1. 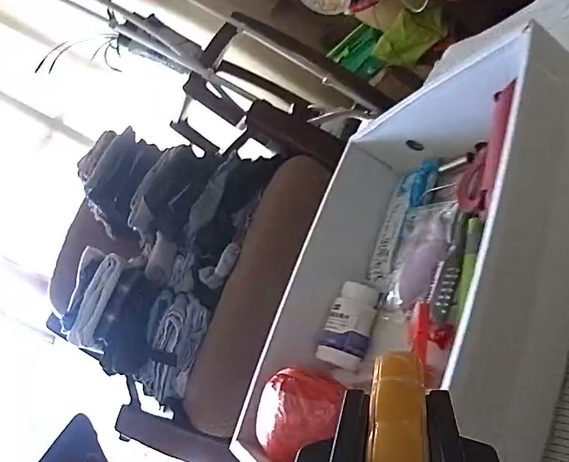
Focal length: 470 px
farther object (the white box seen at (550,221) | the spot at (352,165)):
the spot at (352,165)
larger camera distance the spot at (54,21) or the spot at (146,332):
the spot at (54,21)
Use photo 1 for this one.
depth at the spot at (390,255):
50.7 centimeters
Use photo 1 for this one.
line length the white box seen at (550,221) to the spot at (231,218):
101.2 centimeters
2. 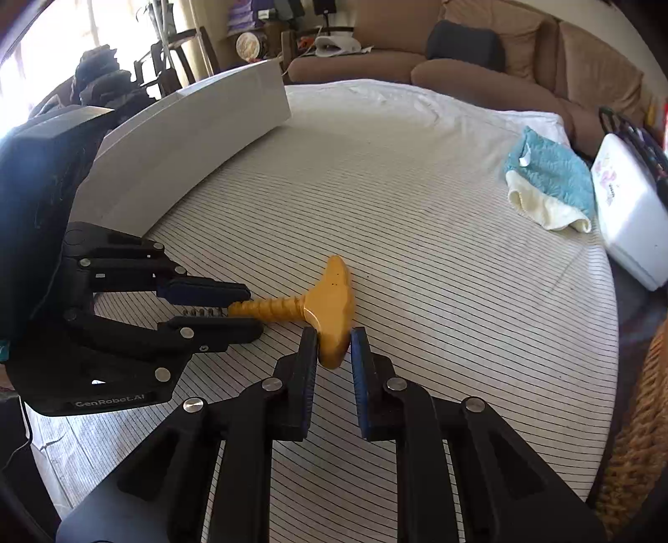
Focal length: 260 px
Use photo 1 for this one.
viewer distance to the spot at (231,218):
122.9 centimeters
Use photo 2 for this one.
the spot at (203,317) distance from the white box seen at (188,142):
20.8 centimeters
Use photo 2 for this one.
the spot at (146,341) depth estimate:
9.0 centimeters
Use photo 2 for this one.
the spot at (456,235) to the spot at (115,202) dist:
30.5 centimeters
